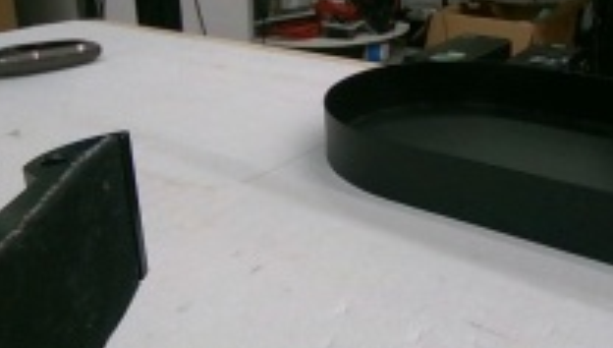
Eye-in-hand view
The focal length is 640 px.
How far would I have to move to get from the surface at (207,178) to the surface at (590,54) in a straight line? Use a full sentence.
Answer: The surface at (590,54) lies at a distance from the surface at (207,178) of about 283.7cm.
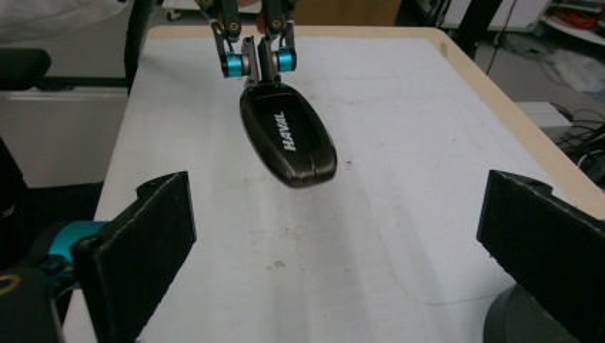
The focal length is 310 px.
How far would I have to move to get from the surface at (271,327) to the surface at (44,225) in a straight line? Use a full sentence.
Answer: The surface at (44,225) lies at a distance from the surface at (271,327) of about 38.4cm.
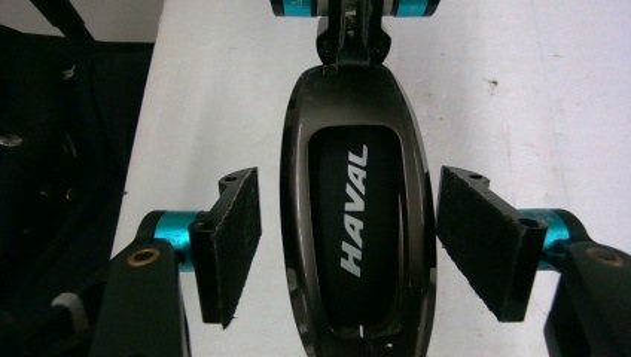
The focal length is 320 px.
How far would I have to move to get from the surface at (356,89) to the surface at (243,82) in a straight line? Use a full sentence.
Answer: The surface at (243,82) lies at a distance from the surface at (356,89) of about 16.4cm.
